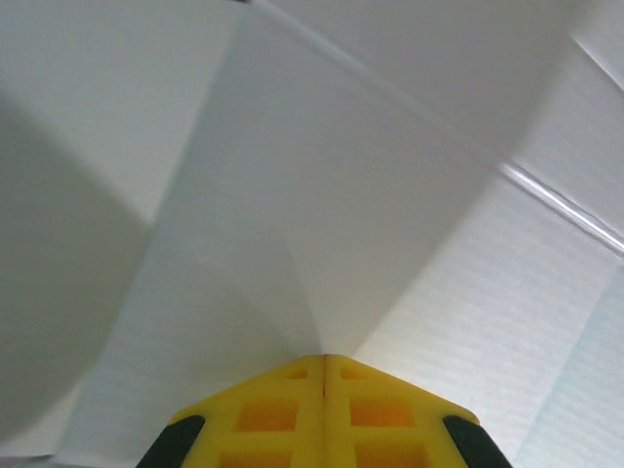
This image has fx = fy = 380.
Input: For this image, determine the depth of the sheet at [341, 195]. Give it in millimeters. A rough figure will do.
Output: 90 millimeters
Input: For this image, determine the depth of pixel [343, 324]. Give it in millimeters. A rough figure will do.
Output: 99 millimeters
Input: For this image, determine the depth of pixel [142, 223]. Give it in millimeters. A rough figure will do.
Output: 76 millimeters
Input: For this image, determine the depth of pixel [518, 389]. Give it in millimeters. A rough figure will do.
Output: 130 millimeters
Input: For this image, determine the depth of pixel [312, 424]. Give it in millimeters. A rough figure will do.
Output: 61 millimeters
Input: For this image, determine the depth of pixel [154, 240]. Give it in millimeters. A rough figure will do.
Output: 78 millimeters
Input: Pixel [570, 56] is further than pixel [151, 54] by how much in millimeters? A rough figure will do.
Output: 36 millimeters
